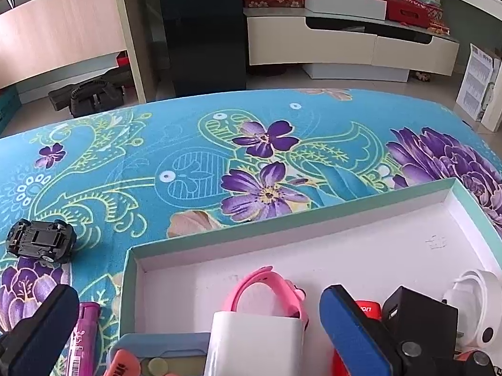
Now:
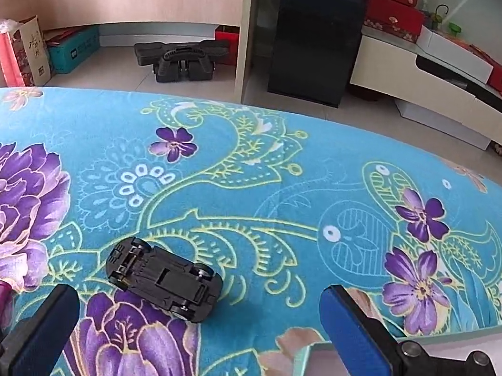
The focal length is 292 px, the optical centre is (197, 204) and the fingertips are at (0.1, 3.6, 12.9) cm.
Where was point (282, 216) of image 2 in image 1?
[125, 177]
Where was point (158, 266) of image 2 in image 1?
[33, 231]
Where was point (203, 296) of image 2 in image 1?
[60, 240]
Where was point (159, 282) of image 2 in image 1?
[34, 241]
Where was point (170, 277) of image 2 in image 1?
[40, 235]
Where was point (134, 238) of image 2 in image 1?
[20, 221]
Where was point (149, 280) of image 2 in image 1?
[29, 242]
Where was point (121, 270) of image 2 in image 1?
[14, 242]
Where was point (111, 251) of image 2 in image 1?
[8, 234]
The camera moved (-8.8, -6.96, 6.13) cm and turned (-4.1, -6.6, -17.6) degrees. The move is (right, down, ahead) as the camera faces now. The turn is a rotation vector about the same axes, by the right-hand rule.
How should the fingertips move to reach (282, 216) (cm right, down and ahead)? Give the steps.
Match in image 1: (125, 177)
Lens distortion: small
Without the rotation = (125, 177) rotated by (4.1, 6.6, 17.6) degrees = (173, 141)
Disparity in x = 173 - 282 = -109 px
Pixels from centre = 173 - 197 = -24 px
Depth = (focal length × move right - pixels from centre × move ahead) / disparity = (292 × (-8.8) - (-24) × 6.13) / (-109) = (-2569.6 - (-147.12)) / (-109) = -2422.48 / (-109) = 22.2 cm
Right of the camera ≈ 6.7 cm
Down from the camera ≈ 0.9 cm
From the fingertips = (right, down, depth) - fingertips = (6.7, 0.9, 22.2) - (0.1, 3.6, 12.9) = (6.6, -2.7, 9.3) cm
Between the fingers? no
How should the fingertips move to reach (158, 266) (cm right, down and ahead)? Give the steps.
Match in image 1: (33, 231)
Lens distortion: large, but it has little effect on this depth
Without the rotation = (33, 231) rotated by (4.1, 6.6, 17.6) degrees = (77, 166)
Disparity in y = 166 - 266 = -100 px
Pixels from centre = 166 - 204 = -38 px
Depth = (focal length × move down - pixels from centre × move ahead) / disparity = (292 × (-6.96) - (-38) × 6.13) / (-100) = (-2032.32 - (-232.94)) / (-100) = -1799.38 / (-100) = 18.0 cm
Right of the camera = (x - centre x) × depth / focal length = (158 - 197) × 18.0 / 292 = -2.4 cm
Down from the camera = (y - centre y) × depth / focal length = (266 - 204) × 18.0 / 292 = 3.8 cm
From the fingertips = (right, down, depth) - fingertips = (-2.4, 3.8, 18.0) - (0.1, 3.6, 12.9) = (-2.5, 0.2, 5.1) cm
Between the fingers? no
